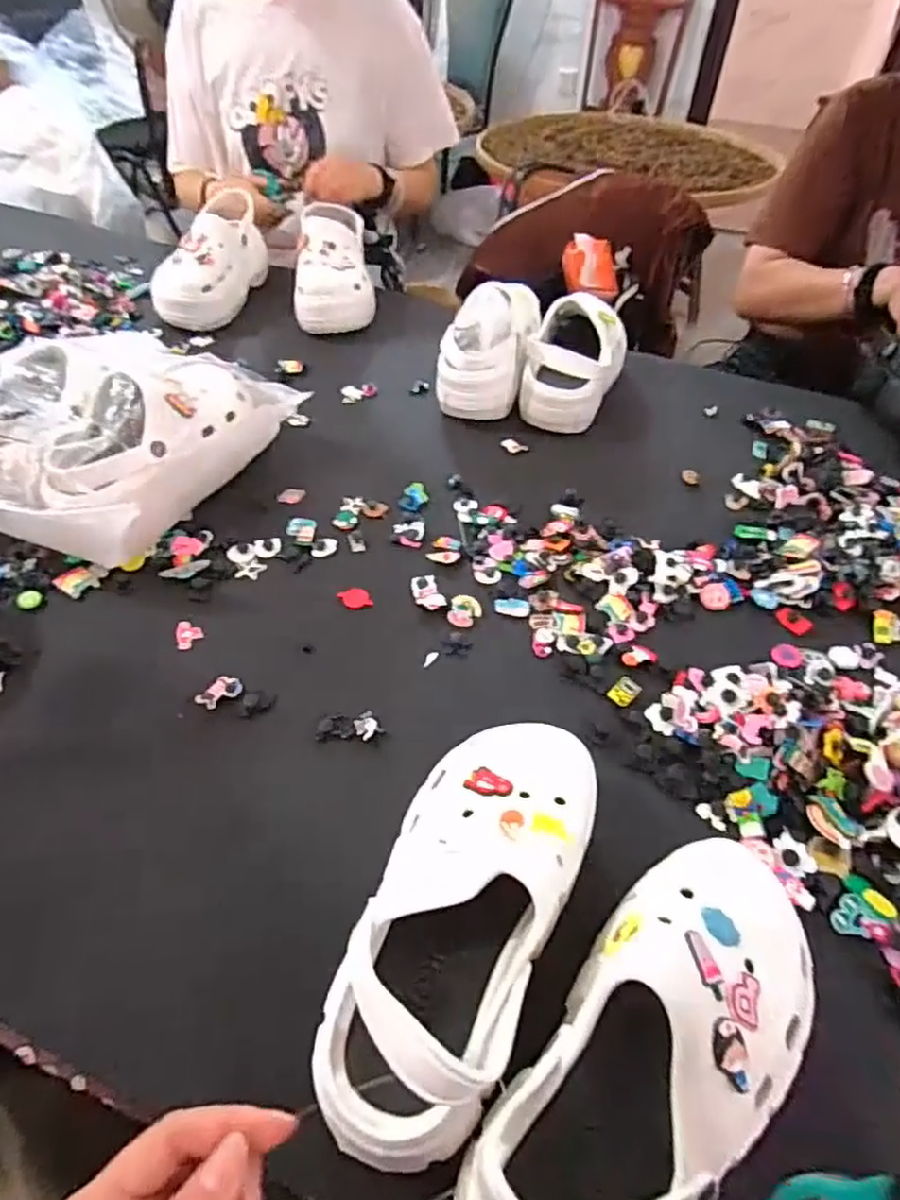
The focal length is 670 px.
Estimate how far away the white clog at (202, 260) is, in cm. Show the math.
Endpoints: (252, 198), (161, 320)
Real span ≈ 21.9 cm
Span in the image = sqrt((252 - 161)^2 + (320 - 198)^2) = 152 px
Distance from the camera = focal length * real span / span in the image = 670 * 21.9 / 152 = 96.5 cm
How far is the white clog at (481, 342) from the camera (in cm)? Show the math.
Endpoints: (506, 283), (462, 420)
Real span ≈ 18.2 cm
Span in the image = sqrt((506 - 462)^2 + (420 - 283)^2) = 144 px
Distance from the camera = focal length * real span / span in the image = 670 * 18.2 / 144 = 84.7 cm
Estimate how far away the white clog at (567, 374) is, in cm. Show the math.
Endpoints: (574, 293), (573, 434)
Real span ≈ 17.8 cm
Span in the image = sqrt((574 - 573)^2 + (434 - 293)^2) = 141 px
Distance from the camera = focal length * real span / span in the image = 670 * 17.8 / 141 = 84.6 cm
